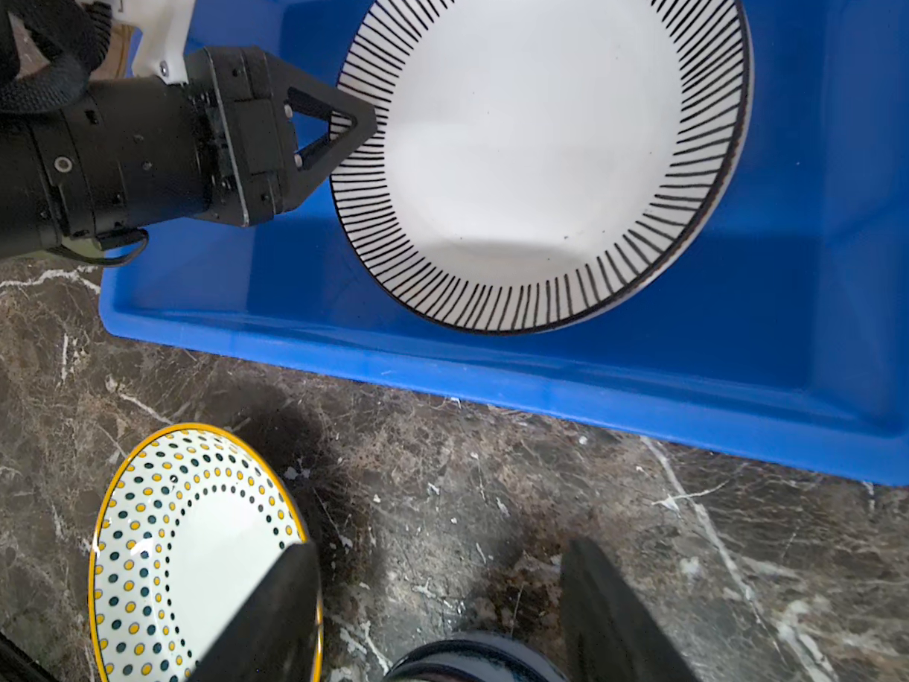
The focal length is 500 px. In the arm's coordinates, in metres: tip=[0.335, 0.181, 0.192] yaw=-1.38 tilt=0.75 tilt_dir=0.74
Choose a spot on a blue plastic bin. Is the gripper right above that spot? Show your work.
Blue plastic bin: at (576, 396)
Where the gripper would land: (592, 438)
Gap right in the image ≈ 0.012 m, ignoring height (the point only appears left of the landing spot because of the viewpoint)
Gap up in the image ≈ 0.025 m
Image right, in the arm's axes = (cos(yaw), sin(yaw)) = (cos(-1.38), sin(-1.38)) = (0.190, -0.982)
Image up, in the arm's axes = (-sin(yaw), cos(yaw)) = (0.982, 0.190)
Move = gap right × image right + gap up × image up = 0.012 × (0.190, -0.982) + 0.025 × (0.982, 0.190) = (0.027, -0.007) m
Target = tip + move = (0.335, 0.181) + (0.027, -0.007) = (0.362, 0.174) m
Distance to move = √(0.027² + (-0.007)²) = 0.028 m
Lined up (within 0.02 m)? 0.028 ≥ 0.02, so no
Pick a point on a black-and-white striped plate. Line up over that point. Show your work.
Black-and-white striped plate: at (539, 109)
Where the gripper would land: (592, 438)
Gap right in the image ≈ -0.011 m
Gap up in the image ≈ 0.152 m
Image right, in the arm's axes = (cos(yaw), sin(yaw)) = (cos(-1.38), sin(-1.38)) = (0.190, -0.982)
Image up, in the arm's axes = (-sin(yaw), cos(yaw)) = (0.982, 0.190)
Move = gap right × image right + gap up × image up = -0.011 × (0.190, -0.982) + 0.152 × (0.982, 0.190) = (0.147, 0.040) m
Target = tip + move = (0.335, 0.181) + (0.147, 0.040) = (0.482, 0.221) m
Distance to move = √(0.147² + 0.040²) = 0.152 m
Lined up already (within 0.02 m)? 0.152 ≥ 0.02, so no
